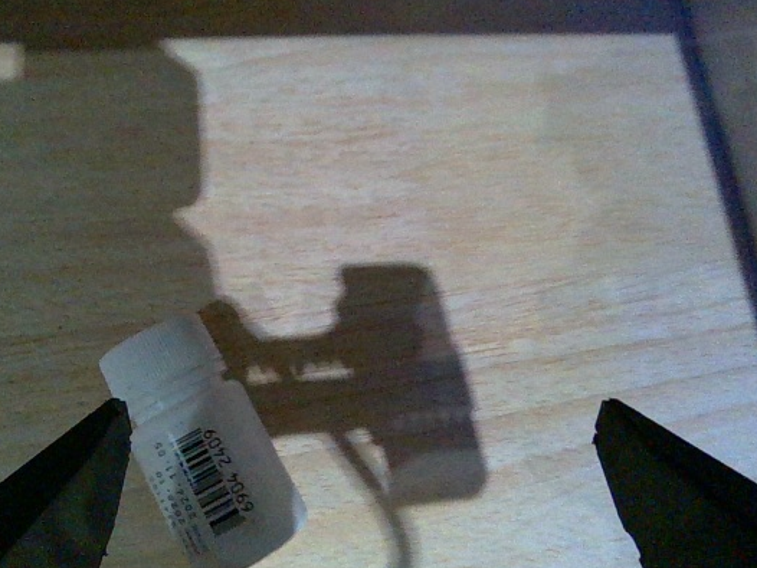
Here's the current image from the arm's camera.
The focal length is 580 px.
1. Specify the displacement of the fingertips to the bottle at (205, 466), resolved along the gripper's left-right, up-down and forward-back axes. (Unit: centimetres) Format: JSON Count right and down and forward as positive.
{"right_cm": -3.0, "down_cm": 2.0, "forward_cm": 0.8}
